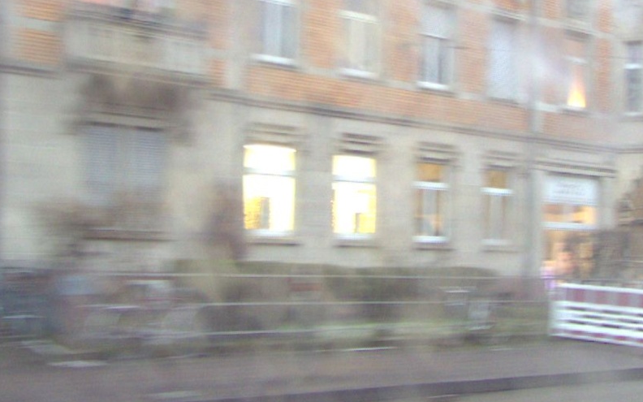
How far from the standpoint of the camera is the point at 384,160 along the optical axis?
824 inches

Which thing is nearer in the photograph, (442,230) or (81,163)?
(81,163)

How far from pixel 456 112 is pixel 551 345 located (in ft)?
29.4

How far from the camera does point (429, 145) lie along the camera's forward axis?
2173cm

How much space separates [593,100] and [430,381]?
56.3ft

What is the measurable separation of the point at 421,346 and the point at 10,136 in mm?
8997

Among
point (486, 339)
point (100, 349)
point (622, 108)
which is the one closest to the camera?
point (100, 349)

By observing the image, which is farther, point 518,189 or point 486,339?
point 518,189

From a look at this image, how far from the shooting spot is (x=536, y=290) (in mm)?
15035

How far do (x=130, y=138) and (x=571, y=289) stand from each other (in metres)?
9.52

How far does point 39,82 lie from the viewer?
1610cm

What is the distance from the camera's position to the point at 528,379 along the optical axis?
49.0ft

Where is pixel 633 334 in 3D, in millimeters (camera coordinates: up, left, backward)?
(-2251, -5468, -14163)

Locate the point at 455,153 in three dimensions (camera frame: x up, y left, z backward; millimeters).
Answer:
(1214, -3652, -22207)

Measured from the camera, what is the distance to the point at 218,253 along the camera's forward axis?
17.3 meters

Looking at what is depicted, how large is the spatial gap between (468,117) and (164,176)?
915 centimetres

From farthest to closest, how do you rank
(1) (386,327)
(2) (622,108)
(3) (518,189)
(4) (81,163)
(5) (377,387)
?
1. (2) (622,108)
2. (3) (518,189)
3. (4) (81,163)
4. (1) (386,327)
5. (5) (377,387)

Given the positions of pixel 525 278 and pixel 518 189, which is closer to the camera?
pixel 525 278

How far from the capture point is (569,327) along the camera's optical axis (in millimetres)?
14906

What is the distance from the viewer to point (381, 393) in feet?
32.1

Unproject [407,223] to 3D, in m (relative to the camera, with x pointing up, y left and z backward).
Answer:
(-0.58, -2.26, -21.18)

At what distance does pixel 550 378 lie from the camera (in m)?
14.8

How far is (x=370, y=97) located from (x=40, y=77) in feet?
27.2
